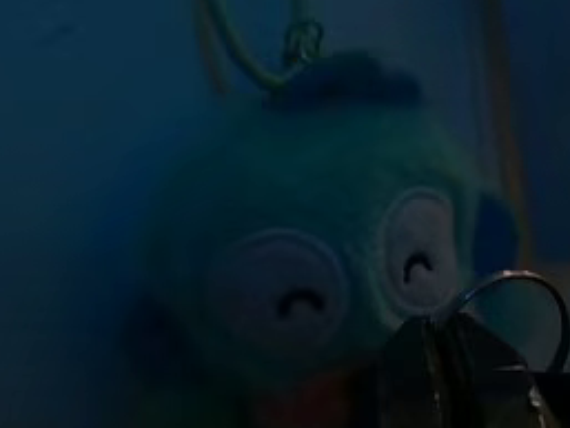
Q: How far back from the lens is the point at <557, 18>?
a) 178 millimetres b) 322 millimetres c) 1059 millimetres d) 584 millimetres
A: a
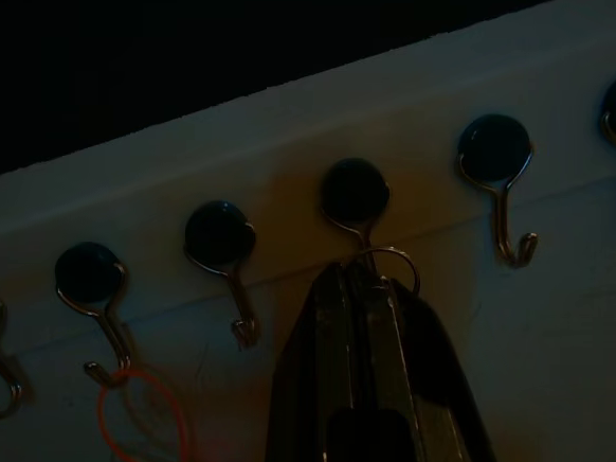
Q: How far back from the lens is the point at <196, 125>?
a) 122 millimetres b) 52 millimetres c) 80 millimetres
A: a
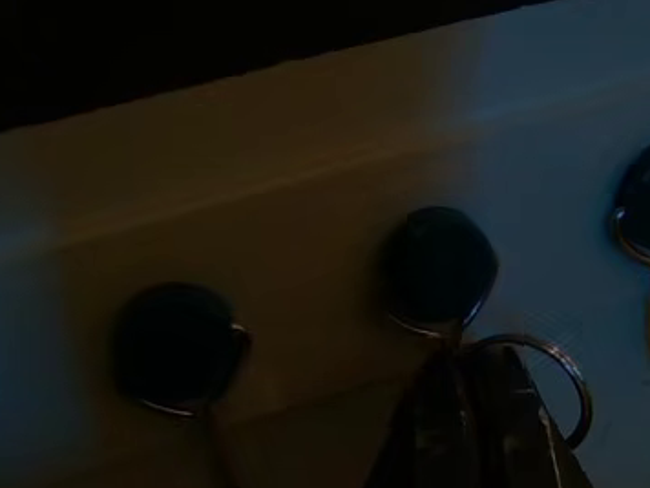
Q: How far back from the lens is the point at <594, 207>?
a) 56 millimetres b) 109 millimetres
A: b
